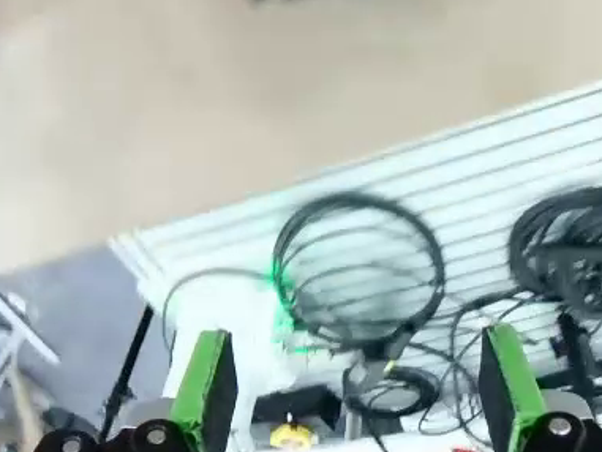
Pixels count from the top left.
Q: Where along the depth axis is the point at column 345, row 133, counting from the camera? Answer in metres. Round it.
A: 0.42m
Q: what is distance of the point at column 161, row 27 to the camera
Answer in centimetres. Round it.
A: 38cm
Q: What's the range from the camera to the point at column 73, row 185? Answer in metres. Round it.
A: 0.50m
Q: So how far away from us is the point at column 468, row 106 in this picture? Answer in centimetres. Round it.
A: 39cm
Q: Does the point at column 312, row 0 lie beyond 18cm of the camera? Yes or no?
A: Yes
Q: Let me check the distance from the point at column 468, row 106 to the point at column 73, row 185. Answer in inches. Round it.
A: 14in
